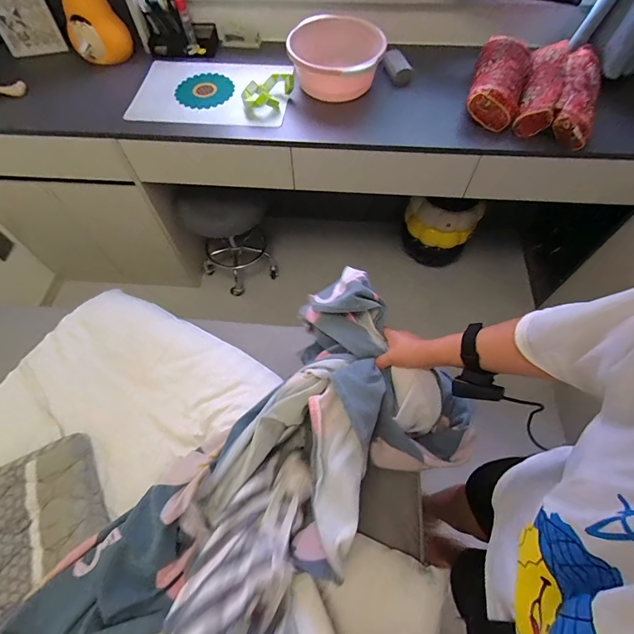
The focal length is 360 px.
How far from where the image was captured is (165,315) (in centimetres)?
98.2

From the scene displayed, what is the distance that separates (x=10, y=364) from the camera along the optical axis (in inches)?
40.76

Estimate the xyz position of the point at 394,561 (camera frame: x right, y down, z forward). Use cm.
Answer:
(15.4, 48.7, 72.5)

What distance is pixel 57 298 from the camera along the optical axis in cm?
156.3

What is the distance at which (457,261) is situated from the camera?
1.643m

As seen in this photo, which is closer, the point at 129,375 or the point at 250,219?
the point at 129,375

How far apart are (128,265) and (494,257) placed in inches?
61.09

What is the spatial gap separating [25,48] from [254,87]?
81.6cm

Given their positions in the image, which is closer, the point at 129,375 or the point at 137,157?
the point at 129,375

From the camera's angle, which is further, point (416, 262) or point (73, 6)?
point (416, 262)

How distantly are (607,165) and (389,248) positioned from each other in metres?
0.832

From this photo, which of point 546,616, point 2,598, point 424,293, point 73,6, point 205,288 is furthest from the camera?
point 424,293

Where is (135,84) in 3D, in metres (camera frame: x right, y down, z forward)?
(-0.520, -0.664, 1.042)

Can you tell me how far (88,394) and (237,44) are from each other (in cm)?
113.1

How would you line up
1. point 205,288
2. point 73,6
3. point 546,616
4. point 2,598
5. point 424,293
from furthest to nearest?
point 424,293 > point 205,288 > point 73,6 > point 2,598 > point 546,616

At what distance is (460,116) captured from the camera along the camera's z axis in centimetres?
94.2

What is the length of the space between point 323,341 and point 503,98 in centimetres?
76.8

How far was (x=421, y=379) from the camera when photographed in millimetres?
637

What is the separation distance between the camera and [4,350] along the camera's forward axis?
3.392 feet

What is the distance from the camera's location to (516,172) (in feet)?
3.198

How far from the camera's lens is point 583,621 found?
0.846 feet

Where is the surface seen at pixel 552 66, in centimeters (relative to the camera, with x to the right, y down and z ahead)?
(64.0, -68.1, 99.1)

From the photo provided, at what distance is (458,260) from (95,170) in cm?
142.4
